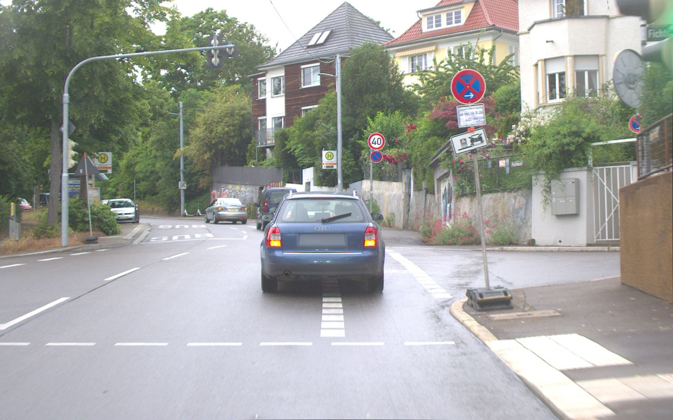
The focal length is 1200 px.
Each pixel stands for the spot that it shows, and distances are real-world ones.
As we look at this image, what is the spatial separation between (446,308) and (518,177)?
18.1m

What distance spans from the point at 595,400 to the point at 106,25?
37042mm

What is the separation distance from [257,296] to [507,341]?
17.7ft

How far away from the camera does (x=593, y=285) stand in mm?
15956

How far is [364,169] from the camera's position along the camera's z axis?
198 ft

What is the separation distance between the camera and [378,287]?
660 inches

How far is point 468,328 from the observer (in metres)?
12.7

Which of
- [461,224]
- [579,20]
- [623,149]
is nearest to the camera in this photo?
[623,149]

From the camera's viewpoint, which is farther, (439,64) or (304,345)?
(439,64)

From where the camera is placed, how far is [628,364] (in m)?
9.55

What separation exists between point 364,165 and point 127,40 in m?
22.4

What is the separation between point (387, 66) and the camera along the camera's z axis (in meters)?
60.1

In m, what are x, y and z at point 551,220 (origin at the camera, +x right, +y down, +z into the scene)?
(5.54, 0.37, 30.64)

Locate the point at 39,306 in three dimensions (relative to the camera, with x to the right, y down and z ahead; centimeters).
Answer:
(-380, 129, 1547)

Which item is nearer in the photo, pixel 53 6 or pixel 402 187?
pixel 53 6

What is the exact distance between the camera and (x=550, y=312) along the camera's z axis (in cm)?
1331

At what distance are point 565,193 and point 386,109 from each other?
30504 mm

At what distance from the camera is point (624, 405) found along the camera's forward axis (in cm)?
787

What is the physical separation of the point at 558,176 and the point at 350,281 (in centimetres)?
1583

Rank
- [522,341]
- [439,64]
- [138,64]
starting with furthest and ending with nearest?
1. [439,64]
2. [138,64]
3. [522,341]

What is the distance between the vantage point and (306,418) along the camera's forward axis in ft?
26.1

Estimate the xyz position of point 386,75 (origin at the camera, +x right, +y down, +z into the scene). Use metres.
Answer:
(2.61, -6.49, 60.04)

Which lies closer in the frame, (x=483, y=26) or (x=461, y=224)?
(x=461, y=224)
